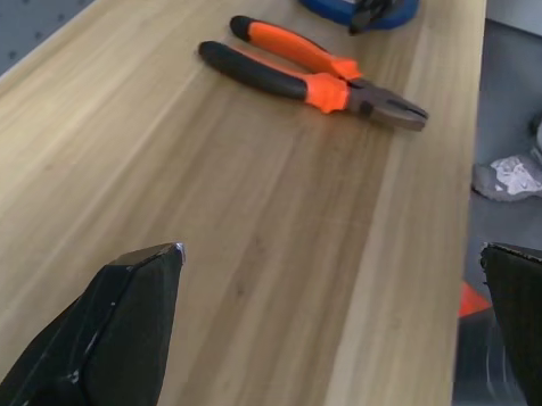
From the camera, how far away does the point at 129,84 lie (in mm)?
285

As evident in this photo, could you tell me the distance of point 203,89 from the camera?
0.29 meters

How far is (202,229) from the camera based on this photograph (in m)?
0.23

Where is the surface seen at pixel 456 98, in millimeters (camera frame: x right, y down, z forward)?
(135, -77, 323)

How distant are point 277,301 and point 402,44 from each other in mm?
246

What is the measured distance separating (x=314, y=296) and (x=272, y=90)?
0.14 metres

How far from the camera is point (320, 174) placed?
261mm

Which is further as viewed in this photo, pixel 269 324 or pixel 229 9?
pixel 229 9

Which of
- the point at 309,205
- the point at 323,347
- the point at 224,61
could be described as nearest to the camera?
the point at 323,347

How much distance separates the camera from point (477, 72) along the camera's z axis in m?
0.35

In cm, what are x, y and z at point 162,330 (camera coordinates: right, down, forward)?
(-2.1, 2.5, 8.8)

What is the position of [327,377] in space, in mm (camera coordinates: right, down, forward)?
(25, 76, 192)

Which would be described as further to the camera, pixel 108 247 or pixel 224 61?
pixel 224 61

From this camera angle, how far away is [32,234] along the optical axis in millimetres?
217

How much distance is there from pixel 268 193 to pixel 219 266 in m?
0.05

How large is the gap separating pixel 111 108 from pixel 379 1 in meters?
0.21

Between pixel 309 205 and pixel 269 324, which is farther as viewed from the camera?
pixel 309 205

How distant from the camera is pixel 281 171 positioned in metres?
0.26

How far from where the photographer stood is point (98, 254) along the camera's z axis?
0.21m

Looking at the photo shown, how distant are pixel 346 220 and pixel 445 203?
6.5 centimetres

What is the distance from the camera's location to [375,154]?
0.909 ft

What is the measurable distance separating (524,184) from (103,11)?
42.86 inches

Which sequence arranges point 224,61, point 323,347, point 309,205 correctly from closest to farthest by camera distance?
point 323,347 < point 309,205 < point 224,61
